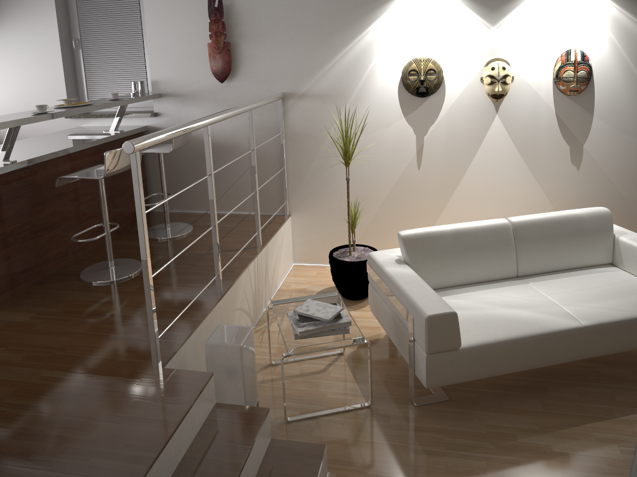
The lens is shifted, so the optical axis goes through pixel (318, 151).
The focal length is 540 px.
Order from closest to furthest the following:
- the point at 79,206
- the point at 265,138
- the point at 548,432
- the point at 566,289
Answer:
the point at 548,432 → the point at 566,289 → the point at 79,206 → the point at 265,138

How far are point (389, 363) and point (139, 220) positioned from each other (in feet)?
5.76

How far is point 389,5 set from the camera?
13.7 feet

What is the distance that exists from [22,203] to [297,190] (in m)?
2.08

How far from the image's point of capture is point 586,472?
235cm

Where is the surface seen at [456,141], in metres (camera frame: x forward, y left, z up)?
(4.27, -1.08, 0.08)

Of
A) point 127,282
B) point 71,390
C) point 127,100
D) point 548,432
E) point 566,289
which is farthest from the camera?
point 127,100

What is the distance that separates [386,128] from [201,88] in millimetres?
1601

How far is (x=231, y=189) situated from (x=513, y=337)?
2725 millimetres

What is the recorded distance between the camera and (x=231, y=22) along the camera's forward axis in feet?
14.6

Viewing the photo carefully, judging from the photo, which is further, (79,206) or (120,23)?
(120,23)

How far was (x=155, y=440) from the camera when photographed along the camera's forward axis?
201cm

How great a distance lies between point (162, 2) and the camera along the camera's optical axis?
4.55 metres

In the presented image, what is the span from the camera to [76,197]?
152 inches

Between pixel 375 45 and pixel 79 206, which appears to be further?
pixel 375 45

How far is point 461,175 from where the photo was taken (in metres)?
4.31

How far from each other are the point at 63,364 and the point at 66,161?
1.63 metres

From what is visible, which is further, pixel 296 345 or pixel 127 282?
pixel 127 282

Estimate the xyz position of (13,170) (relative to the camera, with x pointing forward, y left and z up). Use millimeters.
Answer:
(3297, 1843, -115)

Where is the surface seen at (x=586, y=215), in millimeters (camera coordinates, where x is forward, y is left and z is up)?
(3513, -1727, -412)

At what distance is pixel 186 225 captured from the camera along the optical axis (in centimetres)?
446

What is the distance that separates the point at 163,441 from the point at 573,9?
372 cm

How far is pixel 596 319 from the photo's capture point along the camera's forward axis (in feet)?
9.39
